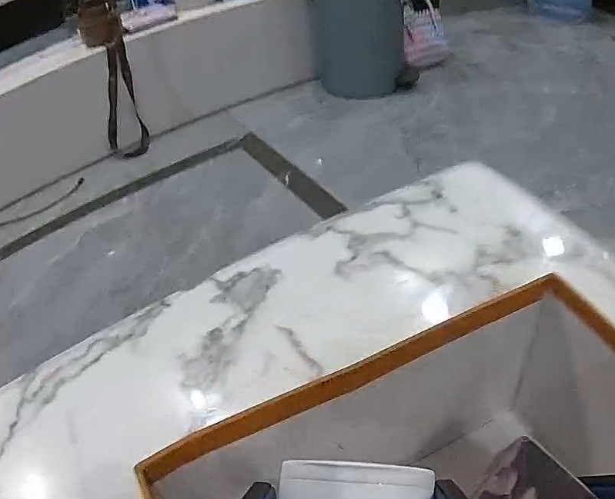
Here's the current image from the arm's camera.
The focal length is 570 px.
[request] How far from the camera would you say the spot at pixel (73, 426) is, in millimeters?
[reply] 360 mm, roughly.
[request] In terms of depth, which comes first from the camera: the spot at pixel (333, 220) or the spot at pixel (363, 324)?
[reply] The nearer one is the spot at pixel (363, 324).
[request] Give me the depth of the spot at pixel (190, 100). Give it in millimeters.
[reply] Maybe 1558 mm.
